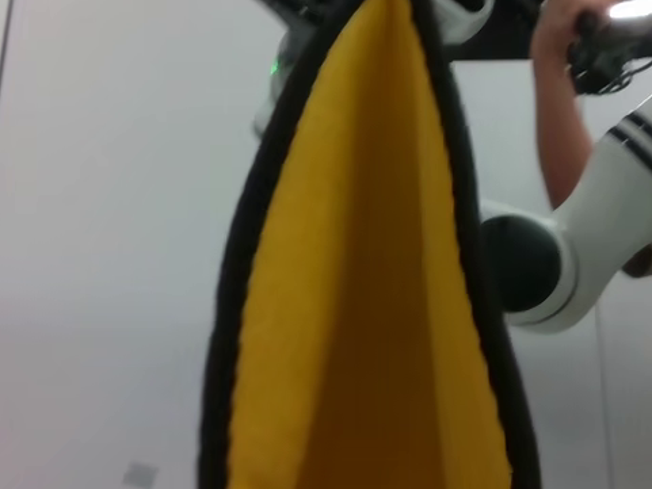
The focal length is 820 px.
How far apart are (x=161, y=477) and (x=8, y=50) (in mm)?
488

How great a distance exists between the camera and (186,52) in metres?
0.92

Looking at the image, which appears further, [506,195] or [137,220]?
[506,195]

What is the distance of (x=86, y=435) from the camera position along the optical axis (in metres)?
0.81

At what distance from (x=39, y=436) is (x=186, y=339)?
0.17 m

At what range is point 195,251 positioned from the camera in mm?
860

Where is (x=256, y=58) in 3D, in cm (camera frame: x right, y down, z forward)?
(-7.7, -20.7, 91.9)

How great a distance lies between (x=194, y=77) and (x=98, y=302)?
0.27 meters

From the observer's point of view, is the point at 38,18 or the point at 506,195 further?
the point at 506,195

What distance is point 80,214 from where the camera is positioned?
0.86 metres

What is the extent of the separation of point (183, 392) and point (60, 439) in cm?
12.4

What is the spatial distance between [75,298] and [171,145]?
0.624 feet

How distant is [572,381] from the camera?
1.36 m

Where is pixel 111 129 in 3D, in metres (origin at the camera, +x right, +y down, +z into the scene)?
(-0.230, -0.124, 0.890)

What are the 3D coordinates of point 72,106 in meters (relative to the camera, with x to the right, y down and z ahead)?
(-0.274, -0.150, 0.895)

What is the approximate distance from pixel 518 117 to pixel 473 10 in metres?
1.05

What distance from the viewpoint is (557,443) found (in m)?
1.33

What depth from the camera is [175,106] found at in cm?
90.1

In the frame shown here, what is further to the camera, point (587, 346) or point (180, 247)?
point (587, 346)

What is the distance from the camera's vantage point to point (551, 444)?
4.361ft

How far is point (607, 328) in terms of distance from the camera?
1.39 m
